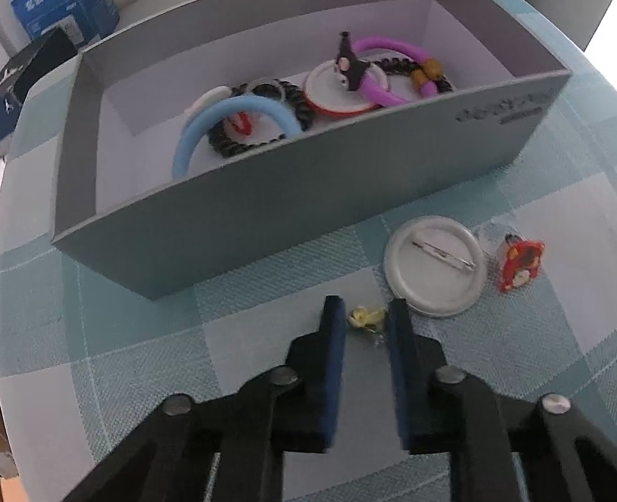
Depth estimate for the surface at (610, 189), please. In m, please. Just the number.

0.133

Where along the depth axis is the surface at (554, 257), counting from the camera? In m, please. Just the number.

0.126

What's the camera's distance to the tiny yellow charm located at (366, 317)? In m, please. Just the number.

0.123

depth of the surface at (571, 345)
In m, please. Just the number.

0.112

